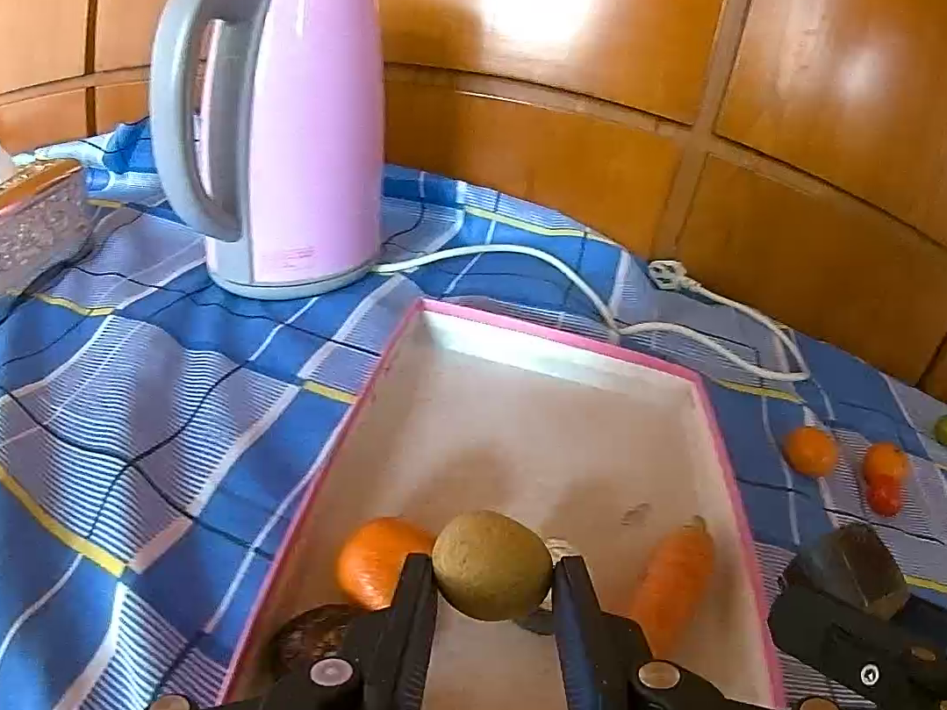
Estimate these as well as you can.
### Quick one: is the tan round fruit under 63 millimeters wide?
Yes

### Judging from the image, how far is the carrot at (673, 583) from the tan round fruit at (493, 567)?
About 124 millimeters

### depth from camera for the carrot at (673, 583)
About 204 millimeters

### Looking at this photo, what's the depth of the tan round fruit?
About 110 millimeters

